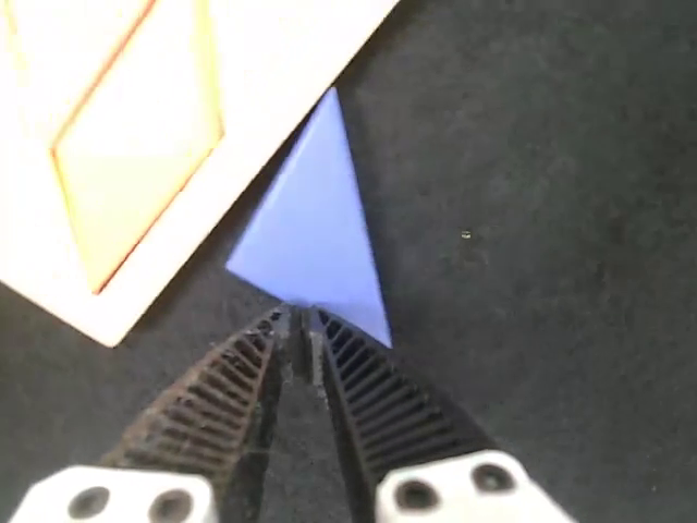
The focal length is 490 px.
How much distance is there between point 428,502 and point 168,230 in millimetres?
86

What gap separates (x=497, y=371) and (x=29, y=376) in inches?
5.44

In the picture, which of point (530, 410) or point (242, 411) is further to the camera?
point (530, 410)

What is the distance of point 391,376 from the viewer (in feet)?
0.334

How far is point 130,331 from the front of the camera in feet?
0.461

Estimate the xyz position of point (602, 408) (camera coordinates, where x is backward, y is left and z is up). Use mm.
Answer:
(-159, -83, -49)

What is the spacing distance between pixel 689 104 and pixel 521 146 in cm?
4.3

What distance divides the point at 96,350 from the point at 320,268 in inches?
2.76

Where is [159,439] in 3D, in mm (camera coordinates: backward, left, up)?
(-86, 31, -32)

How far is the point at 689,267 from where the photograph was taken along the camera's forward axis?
0.141 metres

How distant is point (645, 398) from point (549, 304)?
50 millimetres

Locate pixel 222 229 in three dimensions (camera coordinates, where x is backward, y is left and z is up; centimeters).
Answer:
(-13.1, 3.2, 0.6)

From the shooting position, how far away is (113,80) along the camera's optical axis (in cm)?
11.0

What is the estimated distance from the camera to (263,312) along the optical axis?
0.460 feet

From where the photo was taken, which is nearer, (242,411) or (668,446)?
(242,411)

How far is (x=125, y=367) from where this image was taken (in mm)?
145

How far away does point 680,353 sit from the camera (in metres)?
0.152

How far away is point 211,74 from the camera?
11.1 centimetres

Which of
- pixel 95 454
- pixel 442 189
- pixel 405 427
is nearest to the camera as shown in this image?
pixel 405 427

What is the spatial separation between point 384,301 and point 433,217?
1.08 inches

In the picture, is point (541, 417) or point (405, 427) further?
point (541, 417)

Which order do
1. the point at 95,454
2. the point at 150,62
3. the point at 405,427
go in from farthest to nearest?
1. the point at 95,454
2. the point at 150,62
3. the point at 405,427

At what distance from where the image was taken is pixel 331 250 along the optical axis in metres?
0.130
